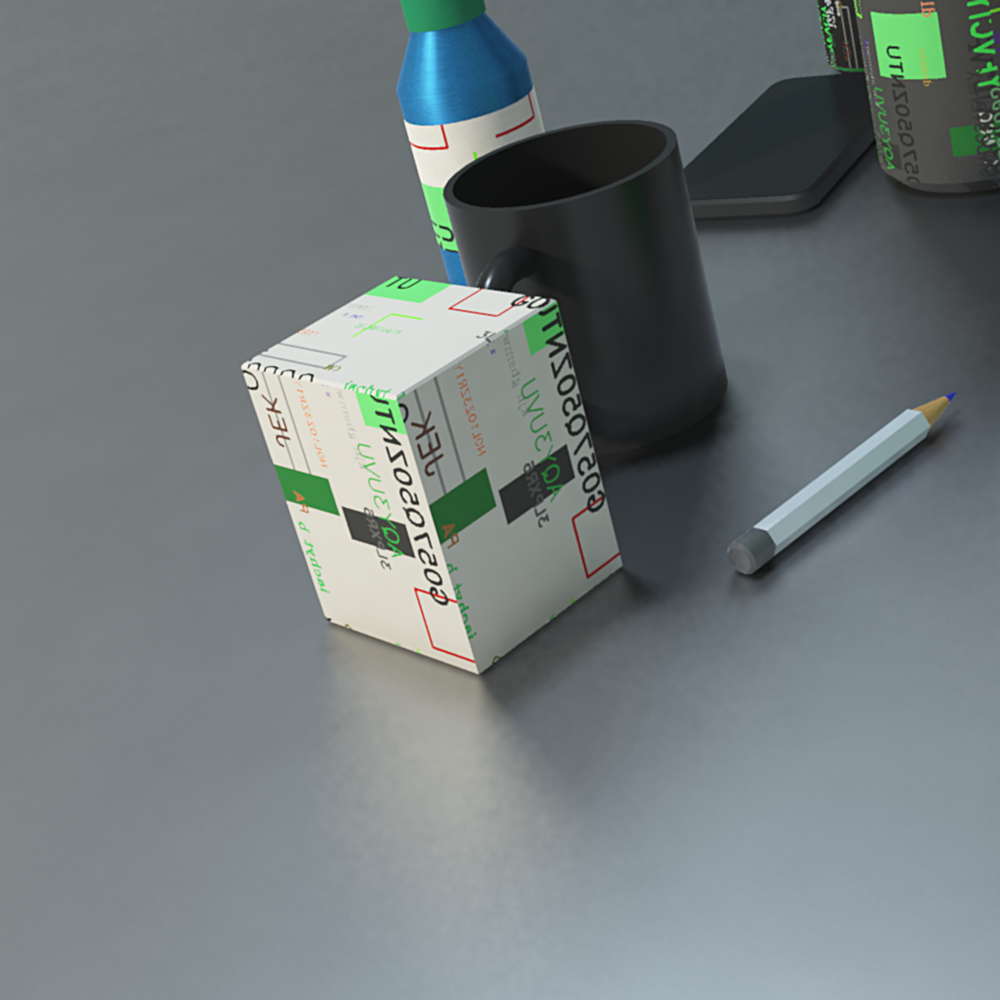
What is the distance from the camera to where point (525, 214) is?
1.809 ft

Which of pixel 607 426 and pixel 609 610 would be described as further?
pixel 607 426

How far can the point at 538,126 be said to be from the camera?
2.367ft

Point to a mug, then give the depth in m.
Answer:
(601, 268), 0.558 m

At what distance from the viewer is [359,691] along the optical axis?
499 millimetres

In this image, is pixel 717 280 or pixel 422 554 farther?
pixel 717 280

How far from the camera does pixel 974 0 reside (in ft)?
2.17

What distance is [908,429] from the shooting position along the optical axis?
1.758ft

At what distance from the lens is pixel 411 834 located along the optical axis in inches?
17.28

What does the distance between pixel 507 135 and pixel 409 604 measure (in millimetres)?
267

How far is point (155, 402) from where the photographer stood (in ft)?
2.35

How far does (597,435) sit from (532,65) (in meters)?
0.47

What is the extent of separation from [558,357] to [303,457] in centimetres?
7.2

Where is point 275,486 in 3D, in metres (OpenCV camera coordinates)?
(-0.073, -0.004, 0.624)

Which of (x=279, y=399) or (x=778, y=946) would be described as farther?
(x=279, y=399)

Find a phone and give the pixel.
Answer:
(783,149)

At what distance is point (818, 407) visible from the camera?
57.8 centimetres

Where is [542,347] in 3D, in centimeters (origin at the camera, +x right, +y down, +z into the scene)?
(1.1, -3.9, 48.6)

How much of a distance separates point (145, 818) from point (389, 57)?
713 millimetres
